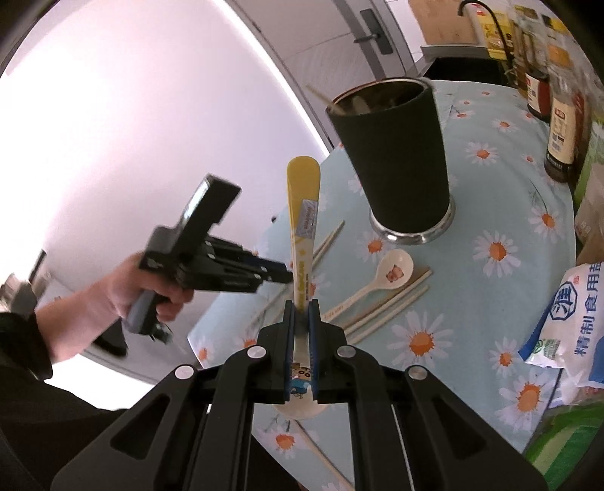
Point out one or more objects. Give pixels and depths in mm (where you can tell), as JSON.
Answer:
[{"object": "yellow-handled spoon", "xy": [303, 211], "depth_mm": 112}, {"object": "black utensil cup", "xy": [397, 158], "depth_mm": 175}, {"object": "daisy-print tablecloth", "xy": [502, 211]}]

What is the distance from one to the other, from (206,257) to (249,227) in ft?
4.701

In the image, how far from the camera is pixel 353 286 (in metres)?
0.262

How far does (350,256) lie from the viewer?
0.290 m

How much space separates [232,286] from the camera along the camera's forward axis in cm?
21.6

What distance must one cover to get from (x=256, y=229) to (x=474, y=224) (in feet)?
5.059

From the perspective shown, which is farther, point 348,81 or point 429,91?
point 348,81

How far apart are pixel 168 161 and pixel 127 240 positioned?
0.515 metres

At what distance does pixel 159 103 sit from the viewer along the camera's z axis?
3.061ft

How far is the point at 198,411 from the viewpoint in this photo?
0.059 m

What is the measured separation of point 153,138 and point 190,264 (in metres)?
1.248

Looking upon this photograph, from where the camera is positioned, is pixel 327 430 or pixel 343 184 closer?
pixel 327 430

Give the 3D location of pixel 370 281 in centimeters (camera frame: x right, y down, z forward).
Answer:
(8.1, 3.4, 25.4)

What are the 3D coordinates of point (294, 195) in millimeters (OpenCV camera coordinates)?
(-3, -27, 112)

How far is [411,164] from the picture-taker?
17.7cm

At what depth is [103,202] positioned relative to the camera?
0.913 meters

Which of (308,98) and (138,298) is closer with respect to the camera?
(138,298)

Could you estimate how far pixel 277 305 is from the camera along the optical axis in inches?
11.82
